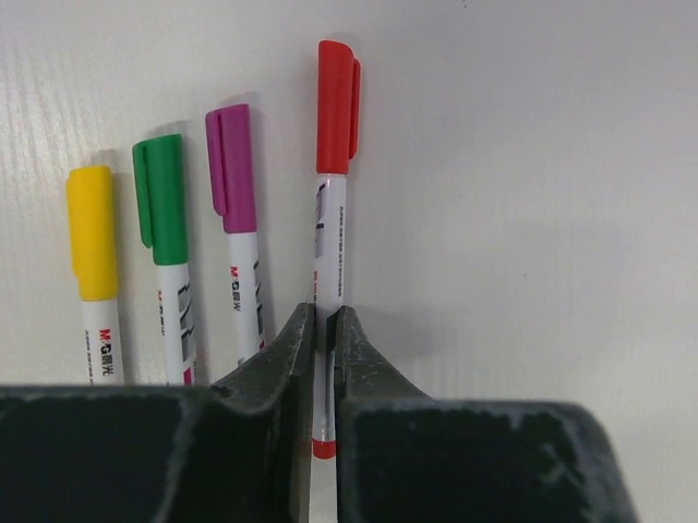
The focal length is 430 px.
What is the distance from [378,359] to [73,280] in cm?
10.6

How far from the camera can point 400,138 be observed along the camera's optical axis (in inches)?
5.92

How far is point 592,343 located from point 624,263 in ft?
0.115

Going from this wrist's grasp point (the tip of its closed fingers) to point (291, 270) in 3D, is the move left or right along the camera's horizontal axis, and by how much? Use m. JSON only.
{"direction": "left", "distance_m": 0.021}

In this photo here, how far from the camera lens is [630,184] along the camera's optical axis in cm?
16.7

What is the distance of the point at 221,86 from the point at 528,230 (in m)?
0.121

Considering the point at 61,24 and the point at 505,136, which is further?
the point at 505,136

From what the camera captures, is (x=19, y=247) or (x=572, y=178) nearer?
(x=19, y=247)

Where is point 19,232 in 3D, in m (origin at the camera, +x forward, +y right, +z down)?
(0.134, -0.105, -0.010)

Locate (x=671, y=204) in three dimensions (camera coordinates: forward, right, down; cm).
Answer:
(17.1, 13.1, -2.4)

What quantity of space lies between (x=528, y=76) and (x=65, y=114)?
158mm

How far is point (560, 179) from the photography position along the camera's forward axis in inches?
6.38

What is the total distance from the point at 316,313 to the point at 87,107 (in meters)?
0.097

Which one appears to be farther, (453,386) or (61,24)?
(453,386)

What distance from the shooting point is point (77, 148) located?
0.440 feet

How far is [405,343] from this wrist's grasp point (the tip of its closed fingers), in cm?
2.5

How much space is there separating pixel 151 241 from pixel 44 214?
3.6 centimetres

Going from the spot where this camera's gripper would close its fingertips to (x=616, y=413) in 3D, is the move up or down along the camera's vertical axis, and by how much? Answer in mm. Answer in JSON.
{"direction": "down", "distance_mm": 45}

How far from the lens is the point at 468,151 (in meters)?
0.155

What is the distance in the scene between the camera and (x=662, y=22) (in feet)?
0.528

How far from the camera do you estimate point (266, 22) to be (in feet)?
0.455

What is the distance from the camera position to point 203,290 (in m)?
0.145

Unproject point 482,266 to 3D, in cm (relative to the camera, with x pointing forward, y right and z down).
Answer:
(16.1, 5.1, 0.1)

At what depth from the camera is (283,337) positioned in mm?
110

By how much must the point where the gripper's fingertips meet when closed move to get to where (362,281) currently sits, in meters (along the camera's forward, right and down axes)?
(0.005, 0.004, -0.013)
